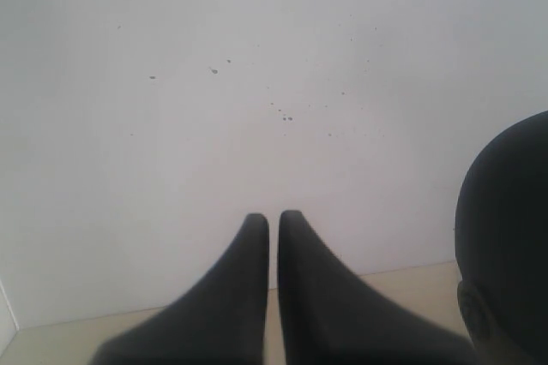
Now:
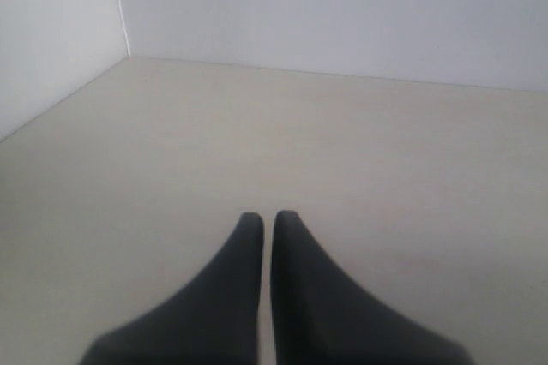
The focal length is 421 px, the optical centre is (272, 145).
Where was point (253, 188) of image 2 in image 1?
out of view
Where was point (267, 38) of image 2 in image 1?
[152, 284]
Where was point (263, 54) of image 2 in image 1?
[152, 297]
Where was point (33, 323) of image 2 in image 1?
out of view
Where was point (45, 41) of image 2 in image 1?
out of view
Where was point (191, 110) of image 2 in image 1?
out of view
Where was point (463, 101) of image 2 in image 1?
hidden
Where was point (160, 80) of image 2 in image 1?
[54, 355]
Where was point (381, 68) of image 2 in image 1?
hidden
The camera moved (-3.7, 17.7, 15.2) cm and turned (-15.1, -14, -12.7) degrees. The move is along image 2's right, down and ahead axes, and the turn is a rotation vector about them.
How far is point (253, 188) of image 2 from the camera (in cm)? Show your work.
Match in image 1: out of view, so can't triangulate
Estimated depth ≈ 42.9 cm
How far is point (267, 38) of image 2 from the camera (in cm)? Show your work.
Match in image 1: (152, 284)
Lens distortion: small
With the camera's turn undone = (152, 284) rotated by (15.1, 14, 12.7) degrees = (247, 149)
Shift in y = 149 - 38 = 111 px
Pixels from centre = 149 - 145 = 4 px
Depth = (focal length * move down - pixels from centre * move ahead) / shift = (421 * 17.7 - 4 * 15.2) / 111 = (7451.7 - 60.8) / 111 = 7390.9 / 111 = 66.6 cm
